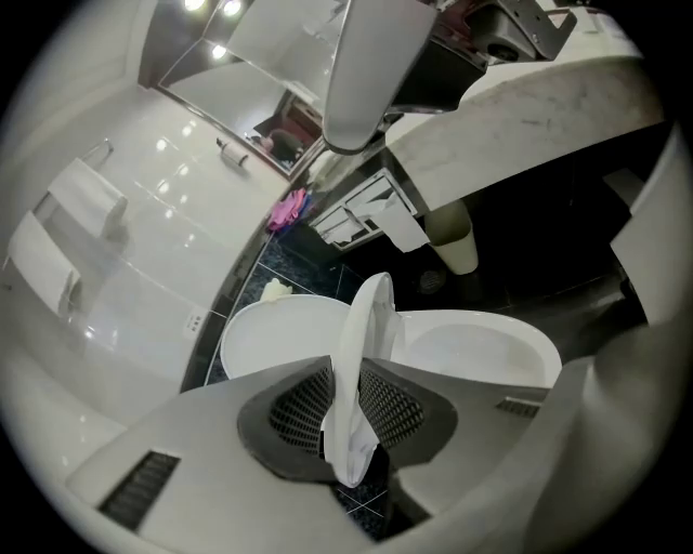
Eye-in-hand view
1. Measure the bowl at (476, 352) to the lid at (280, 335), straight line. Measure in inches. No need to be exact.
20 in.
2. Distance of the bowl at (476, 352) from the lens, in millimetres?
345 mm.
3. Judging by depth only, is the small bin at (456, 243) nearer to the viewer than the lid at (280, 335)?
No.
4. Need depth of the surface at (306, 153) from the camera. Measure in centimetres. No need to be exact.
71 cm.
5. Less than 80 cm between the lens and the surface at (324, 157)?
Yes.
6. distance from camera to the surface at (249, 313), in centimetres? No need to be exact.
34 cm.
